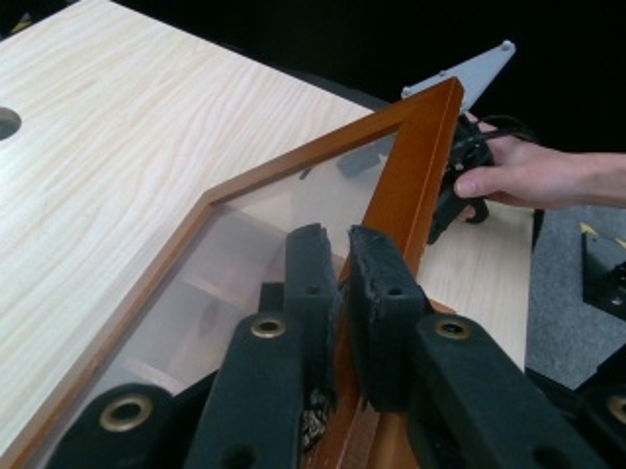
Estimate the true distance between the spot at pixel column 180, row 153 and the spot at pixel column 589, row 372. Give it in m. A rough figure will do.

1.36

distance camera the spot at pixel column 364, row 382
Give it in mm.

84

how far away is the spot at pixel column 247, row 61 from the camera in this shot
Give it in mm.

523

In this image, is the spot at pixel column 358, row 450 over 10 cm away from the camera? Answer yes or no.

No

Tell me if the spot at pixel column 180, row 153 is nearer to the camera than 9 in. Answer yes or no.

No

